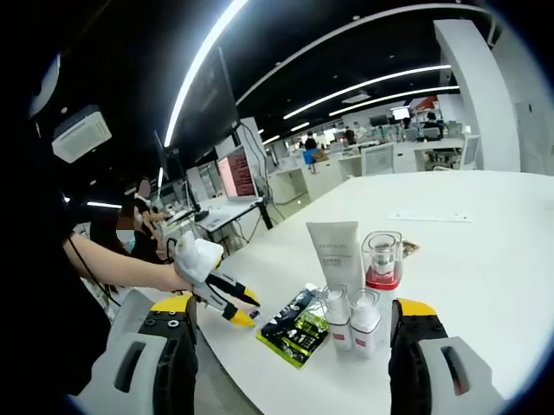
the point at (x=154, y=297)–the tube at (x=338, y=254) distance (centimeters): 66.4
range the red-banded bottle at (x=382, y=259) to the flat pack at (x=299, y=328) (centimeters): 20.2
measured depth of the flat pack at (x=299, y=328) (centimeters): 26.9
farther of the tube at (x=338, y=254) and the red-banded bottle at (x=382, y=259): tube
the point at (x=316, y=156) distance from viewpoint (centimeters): 300.2
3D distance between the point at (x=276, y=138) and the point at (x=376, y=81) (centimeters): 342.9
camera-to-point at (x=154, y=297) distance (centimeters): 48.1
